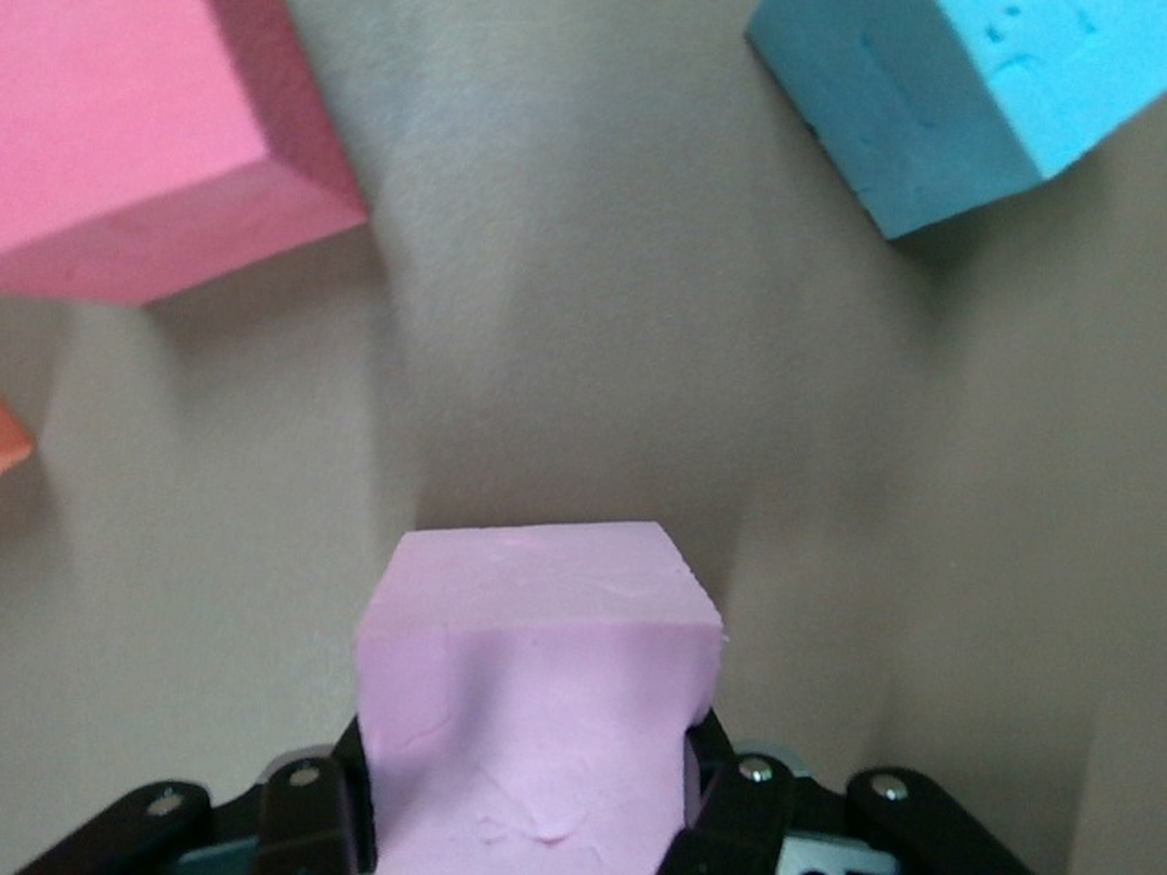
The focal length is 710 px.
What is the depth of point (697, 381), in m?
0.176
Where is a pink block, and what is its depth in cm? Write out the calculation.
Position in the image: (540, 660)
Endpoints: (358, 699), (710, 699)
Apparent span = 710 - 358 = 352 px
Real span ≈ 5.9 cm
Depth = focal length · real span / apparent span = 710 · 5.9 / 352 = 11.9 cm
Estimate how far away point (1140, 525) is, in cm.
18.6
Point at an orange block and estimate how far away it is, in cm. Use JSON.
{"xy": [13, 438], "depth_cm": 16.5}
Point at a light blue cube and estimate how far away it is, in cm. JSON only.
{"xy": [945, 104], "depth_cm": 12.5}
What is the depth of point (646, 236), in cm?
17.1
